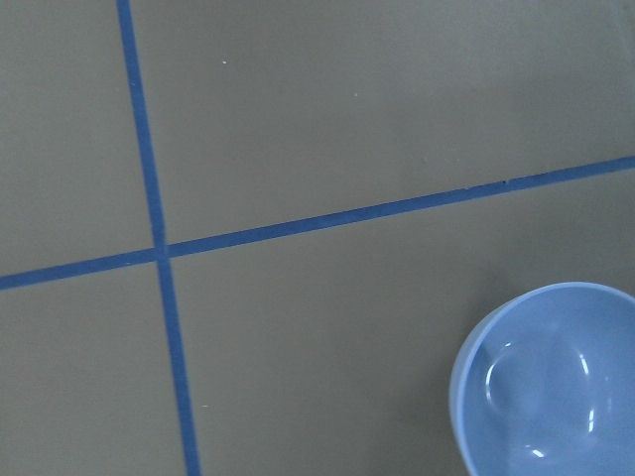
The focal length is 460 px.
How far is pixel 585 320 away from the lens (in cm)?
31.8

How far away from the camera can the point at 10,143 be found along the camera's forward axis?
0.337 meters

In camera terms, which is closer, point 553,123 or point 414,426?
point 414,426

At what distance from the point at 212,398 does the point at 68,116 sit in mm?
233

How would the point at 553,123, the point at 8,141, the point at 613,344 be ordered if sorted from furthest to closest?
the point at 553,123 → the point at 8,141 → the point at 613,344

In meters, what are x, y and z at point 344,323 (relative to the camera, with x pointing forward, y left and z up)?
(0.339, -0.020, -0.062)

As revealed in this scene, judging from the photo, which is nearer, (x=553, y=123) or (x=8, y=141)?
(x=8, y=141)

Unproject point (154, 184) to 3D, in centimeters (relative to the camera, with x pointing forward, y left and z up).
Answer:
(34.0, 12.0, 4.1)

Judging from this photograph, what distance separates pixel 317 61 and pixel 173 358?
0.813 ft

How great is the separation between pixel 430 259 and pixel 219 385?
0.180 m

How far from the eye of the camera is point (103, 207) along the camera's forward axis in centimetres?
33.7

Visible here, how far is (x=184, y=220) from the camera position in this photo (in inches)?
13.36

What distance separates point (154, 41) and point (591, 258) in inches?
14.76

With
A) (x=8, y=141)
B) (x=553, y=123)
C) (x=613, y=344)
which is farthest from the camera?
(x=553, y=123)

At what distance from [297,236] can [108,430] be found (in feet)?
0.624

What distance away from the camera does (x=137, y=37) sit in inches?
13.84

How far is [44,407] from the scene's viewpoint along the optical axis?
0.321 metres

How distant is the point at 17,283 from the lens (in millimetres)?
328

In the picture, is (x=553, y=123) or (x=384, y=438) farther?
(x=553, y=123)

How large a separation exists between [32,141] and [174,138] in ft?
0.339

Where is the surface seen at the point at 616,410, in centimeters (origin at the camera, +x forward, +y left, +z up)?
(31.8, -20.8, -11.8)

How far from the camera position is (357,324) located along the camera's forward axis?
0.339m

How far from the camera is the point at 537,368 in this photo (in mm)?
330
